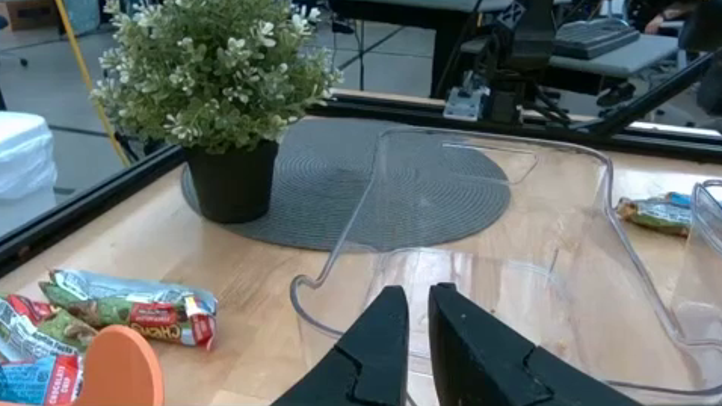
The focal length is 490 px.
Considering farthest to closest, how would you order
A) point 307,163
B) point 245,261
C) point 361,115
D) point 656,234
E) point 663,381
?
point 361,115, point 307,163, point 656,234, point 245,261, point 663,381

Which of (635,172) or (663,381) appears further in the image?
(635,172)

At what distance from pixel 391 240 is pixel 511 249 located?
0.110m

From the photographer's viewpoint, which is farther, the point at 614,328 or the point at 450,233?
the point at 450,233

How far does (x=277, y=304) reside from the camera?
14.47 inches

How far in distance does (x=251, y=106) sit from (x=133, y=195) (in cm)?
22.1

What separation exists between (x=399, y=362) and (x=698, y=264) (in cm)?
46.0

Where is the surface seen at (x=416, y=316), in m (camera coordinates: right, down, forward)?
(0.041, 0.084, 0.359)

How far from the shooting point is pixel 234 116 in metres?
0.366

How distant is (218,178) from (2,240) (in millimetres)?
177

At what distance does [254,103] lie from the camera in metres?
0.376

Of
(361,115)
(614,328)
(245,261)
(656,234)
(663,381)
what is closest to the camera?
(663,381)

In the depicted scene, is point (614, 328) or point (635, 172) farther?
point (635, 172)

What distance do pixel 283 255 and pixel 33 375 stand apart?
0.203 metres

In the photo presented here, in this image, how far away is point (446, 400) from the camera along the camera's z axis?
9.0 cm

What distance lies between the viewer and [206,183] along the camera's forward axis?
441 millimetres

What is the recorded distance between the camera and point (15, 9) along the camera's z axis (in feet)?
16.716

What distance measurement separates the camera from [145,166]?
21.47 inches

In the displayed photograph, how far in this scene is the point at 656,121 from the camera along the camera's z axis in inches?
31.42

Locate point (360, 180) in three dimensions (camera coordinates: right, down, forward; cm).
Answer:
(-0.1, -2.6, 57.1)

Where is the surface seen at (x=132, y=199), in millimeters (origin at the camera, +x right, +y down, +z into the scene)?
(-236, -3, 507)

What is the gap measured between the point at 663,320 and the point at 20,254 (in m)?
0.509

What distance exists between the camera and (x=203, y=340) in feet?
1.040
